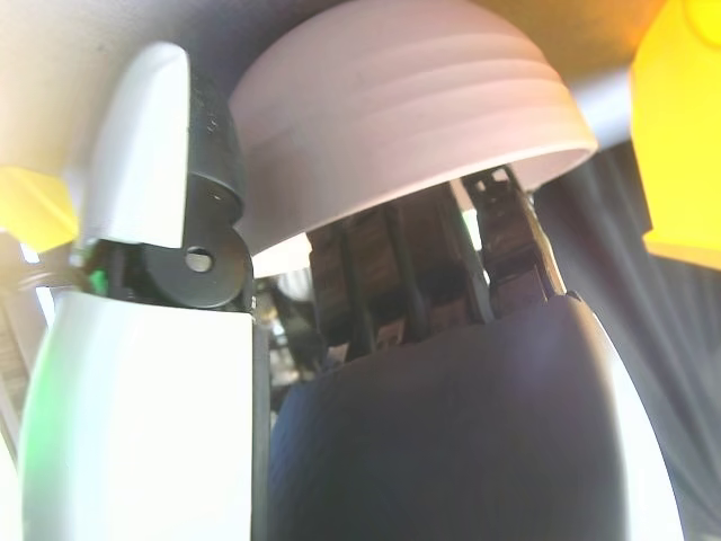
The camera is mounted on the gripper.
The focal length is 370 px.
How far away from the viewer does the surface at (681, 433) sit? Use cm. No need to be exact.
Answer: 78 cm.
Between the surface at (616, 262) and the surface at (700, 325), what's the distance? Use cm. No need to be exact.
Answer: 21 cm.
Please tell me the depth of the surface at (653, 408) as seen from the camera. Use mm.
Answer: 803 mm.
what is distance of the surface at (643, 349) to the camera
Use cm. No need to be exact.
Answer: 81 cm.
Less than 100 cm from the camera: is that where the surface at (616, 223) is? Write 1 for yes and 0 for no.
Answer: 1
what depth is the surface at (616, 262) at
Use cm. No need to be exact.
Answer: 81 cm.
